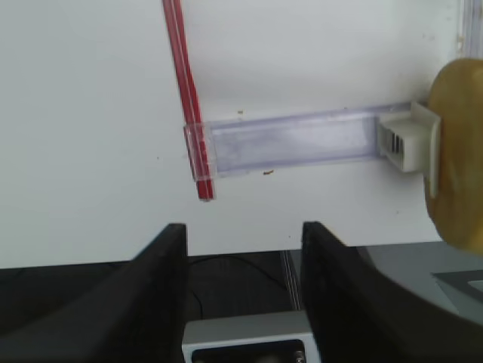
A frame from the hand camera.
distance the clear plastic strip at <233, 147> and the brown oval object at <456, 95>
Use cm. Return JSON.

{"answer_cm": 12.9}

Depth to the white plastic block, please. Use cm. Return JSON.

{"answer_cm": 19.2}

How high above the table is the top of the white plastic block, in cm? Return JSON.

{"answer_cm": 5.3}

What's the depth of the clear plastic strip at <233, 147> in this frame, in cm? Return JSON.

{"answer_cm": 24.4}

